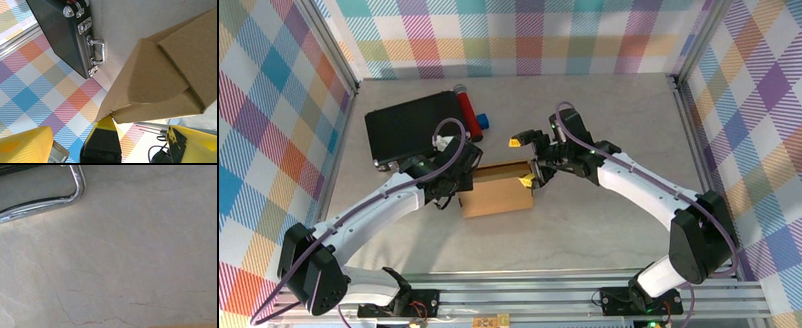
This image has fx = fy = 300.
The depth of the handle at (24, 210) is 25.9 centimetres.
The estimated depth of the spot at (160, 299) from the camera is 23.4 centimetres.
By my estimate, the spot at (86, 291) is 24.3 centimetres from the camera.
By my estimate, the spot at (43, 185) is 27.0 centimetres from the camera.
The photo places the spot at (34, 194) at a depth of 26.9 centimetres.
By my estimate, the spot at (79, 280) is 24.7 centimetres from the camera.
